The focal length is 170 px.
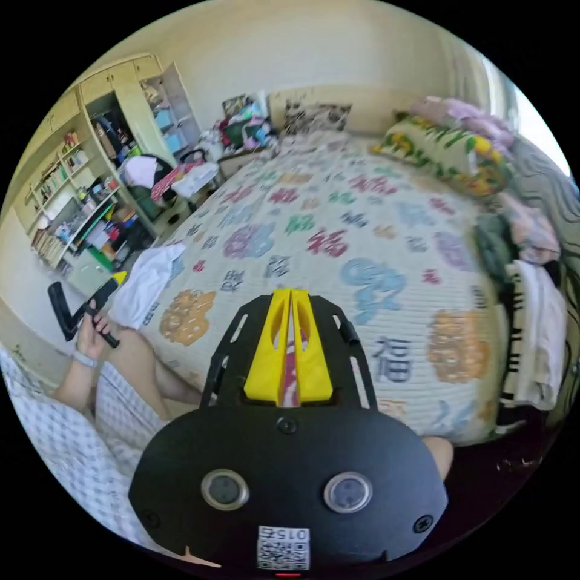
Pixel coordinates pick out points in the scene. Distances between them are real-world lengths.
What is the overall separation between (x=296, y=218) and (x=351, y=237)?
0.20 metres

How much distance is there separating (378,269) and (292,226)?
28.5 centimetres

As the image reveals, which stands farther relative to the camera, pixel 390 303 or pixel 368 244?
pixel 368 244

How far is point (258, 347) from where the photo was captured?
2.98 inches

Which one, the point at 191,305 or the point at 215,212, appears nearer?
the point at 191,305

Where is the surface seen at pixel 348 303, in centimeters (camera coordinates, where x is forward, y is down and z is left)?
(33.8, 2.6, -12.0)

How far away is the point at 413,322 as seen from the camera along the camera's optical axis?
11.22 inches

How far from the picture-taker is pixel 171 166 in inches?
45.70

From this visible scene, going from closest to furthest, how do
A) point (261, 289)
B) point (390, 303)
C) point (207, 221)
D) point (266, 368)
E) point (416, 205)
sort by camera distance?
point (266, 368), point (390, 303), point (261, 289), point (416, 205), point (207, 221)

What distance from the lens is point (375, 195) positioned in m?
0.54

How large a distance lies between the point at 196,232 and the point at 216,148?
156.2cm

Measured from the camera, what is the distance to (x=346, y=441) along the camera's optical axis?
38 millimetres

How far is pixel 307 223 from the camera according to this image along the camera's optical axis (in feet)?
1.65

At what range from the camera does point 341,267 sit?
38.8 centimetres

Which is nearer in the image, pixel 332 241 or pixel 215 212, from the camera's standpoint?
pixel 332 241

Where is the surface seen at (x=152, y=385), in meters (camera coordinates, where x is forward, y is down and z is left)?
(0.276, 0.220, 0.318)

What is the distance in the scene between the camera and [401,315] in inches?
11.77

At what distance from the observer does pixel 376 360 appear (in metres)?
0.27

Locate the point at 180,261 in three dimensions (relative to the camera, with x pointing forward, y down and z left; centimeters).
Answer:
(53.8, -10.6, 39.5)

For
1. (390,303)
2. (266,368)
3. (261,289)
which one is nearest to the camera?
(266,368)

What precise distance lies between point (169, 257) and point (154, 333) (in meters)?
0.29

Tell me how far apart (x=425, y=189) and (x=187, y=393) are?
3.966 feet

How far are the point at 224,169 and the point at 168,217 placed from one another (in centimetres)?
103.4
